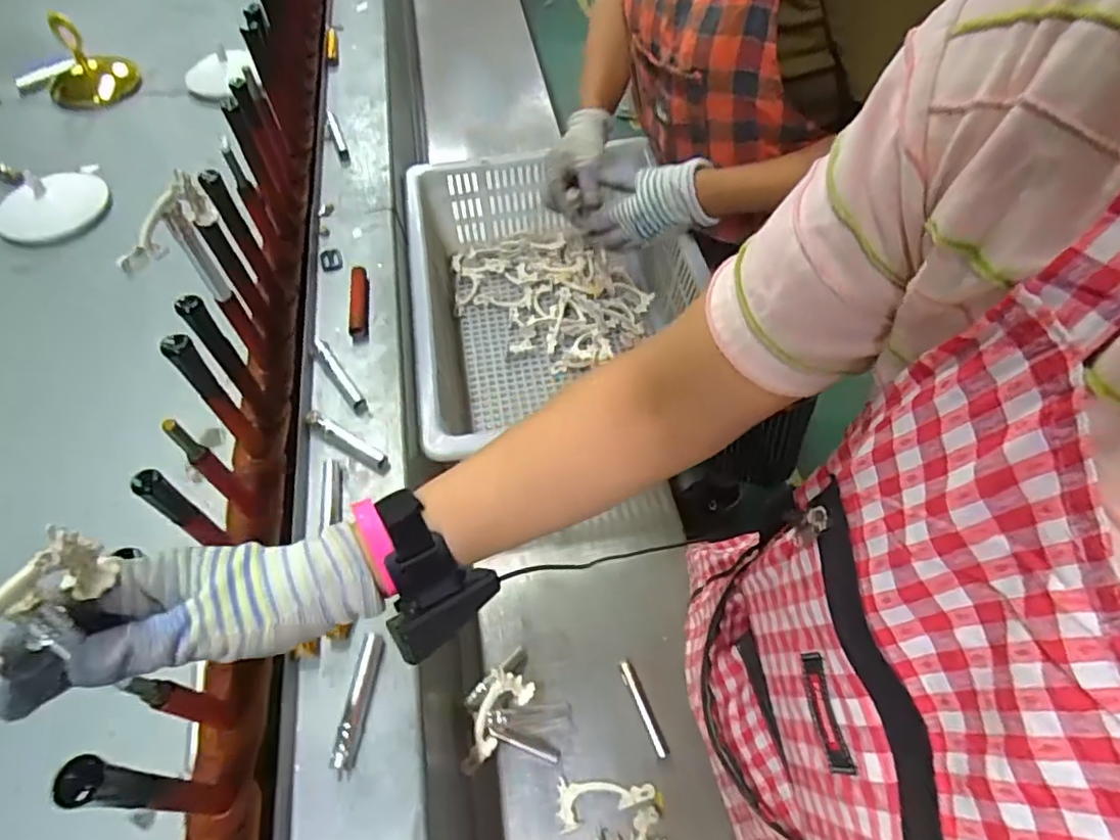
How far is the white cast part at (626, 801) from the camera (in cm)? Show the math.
Opposite edges: (557, 806), (661, 813)
True span ≈ 9.4 cm
Apparent span = √((661 − 557)² + (813 − 806)²) = 104 px
Focal length ≈ 620 px
Distance = focal length × true span ÷ apparent span = 620 × 9.4 ÷ 104 = 56.0 cm
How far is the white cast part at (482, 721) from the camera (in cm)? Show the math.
Opposite edges: (516, 674), (470, 775)
True span ≈ 10.0 cm
Apparent span = √((516 − 470)² + (775 − 674)²) = 111 px
Distance = focal length × true span ÷ apparent span = 620 × 10.0 ÷ 111 = 55.9 cm
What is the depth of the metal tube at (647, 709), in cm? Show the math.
Opposite edges: (622, 660), (666, 758)
True span ≈ 10.6 cm
Apparent span = √((666 − 622)² + (758 − 660)²) = 107 px
Distance = focal length × true span ÷ apparent span = 620 × 10.6 ÷ 107 = 61.4 cm
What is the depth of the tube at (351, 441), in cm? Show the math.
Opposite edges: (305, 417), (389, 469)
True span ≈ 9.0 cm
Apparent span = √((389 − 305)² + (469 − 417)²) = 99 px
Distance = focal length × true span ÷ apparent span = 620 × 9.0 ÷ 99 = 56.4 cm
